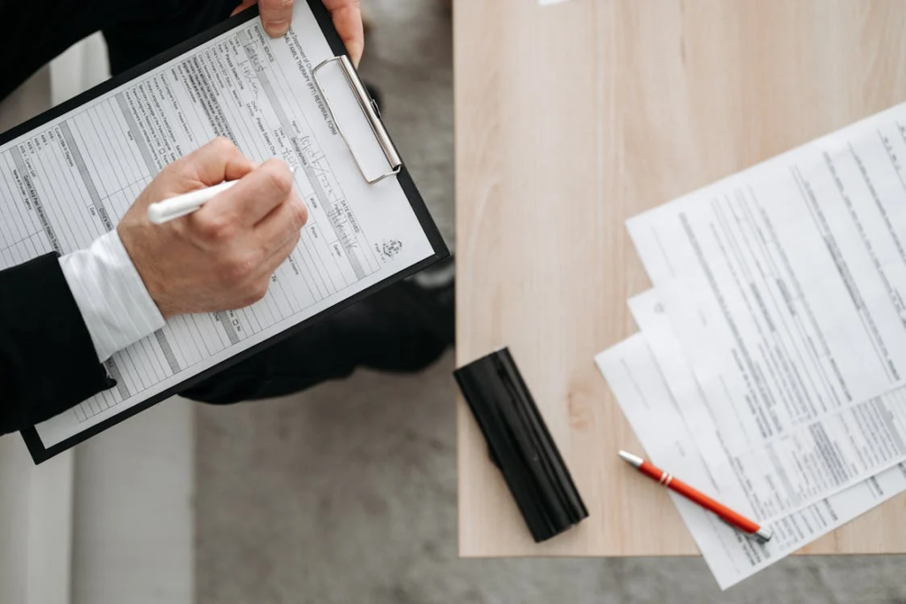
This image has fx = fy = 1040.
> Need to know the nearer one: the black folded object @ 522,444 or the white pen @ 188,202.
The white pen.
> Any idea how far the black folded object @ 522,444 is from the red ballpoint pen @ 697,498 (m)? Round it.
0.15 m.
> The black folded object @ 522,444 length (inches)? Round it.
6 in.
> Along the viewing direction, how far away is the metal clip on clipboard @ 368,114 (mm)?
812 mm.
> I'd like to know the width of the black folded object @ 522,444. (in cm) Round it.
5 cm.
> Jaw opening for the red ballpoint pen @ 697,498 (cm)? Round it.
1 cm.
